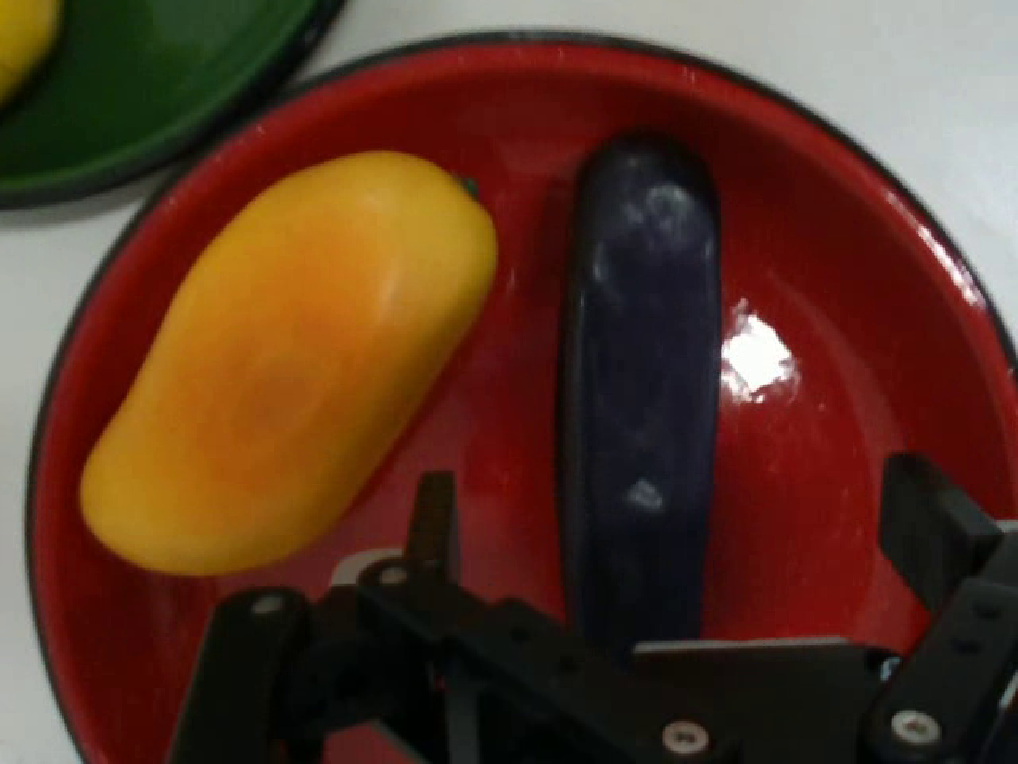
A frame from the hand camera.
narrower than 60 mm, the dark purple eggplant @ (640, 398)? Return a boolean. True
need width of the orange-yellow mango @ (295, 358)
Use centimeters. I'd put it at 6.0 cm.
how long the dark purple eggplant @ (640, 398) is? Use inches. That's around 4.6 in.
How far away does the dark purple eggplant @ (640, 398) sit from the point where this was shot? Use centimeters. Depth: 21.9 cm.
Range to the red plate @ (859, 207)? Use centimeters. It's 22.4 cm away.
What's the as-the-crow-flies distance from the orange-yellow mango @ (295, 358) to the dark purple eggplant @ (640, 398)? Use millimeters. About 77 mm, straight-line.
